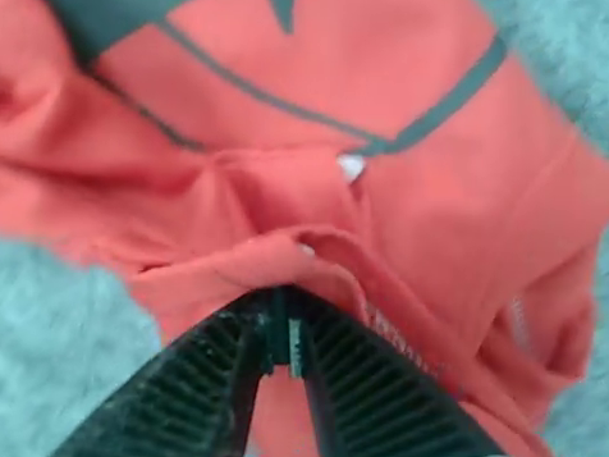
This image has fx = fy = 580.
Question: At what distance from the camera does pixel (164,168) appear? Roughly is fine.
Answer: Depth: 134 millimetres.

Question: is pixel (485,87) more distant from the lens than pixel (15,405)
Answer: Nope

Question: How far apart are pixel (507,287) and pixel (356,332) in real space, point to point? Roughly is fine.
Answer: It's about 47 millimetres.

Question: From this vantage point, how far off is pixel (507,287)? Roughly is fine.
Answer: Its depth is about 137 millimetres.

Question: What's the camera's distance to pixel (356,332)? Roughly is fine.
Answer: The camera is 111 millimetres from pixel (356,332).

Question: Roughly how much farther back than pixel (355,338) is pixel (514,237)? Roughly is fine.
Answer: Around 22 millimetres, I think.

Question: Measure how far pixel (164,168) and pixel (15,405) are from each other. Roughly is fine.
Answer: Around 98 millimetres, point to point.

